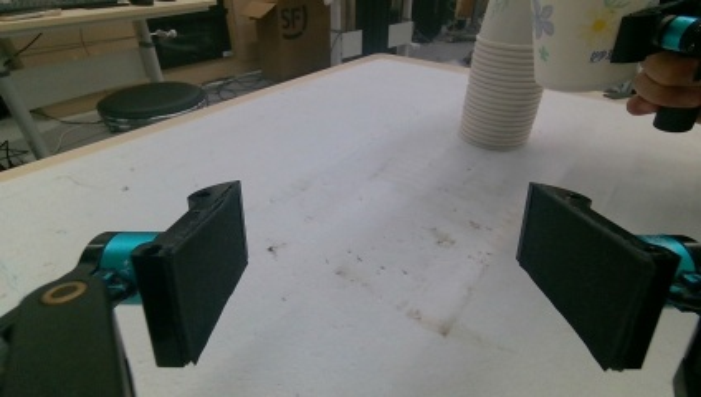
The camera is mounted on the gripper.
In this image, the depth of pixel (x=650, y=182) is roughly 12 inches.
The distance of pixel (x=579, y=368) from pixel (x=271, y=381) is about 6 inches.
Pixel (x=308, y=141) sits 15 inches from the camera.
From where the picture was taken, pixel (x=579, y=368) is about 7 inches away.
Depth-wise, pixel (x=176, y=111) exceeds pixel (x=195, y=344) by 39 inches.
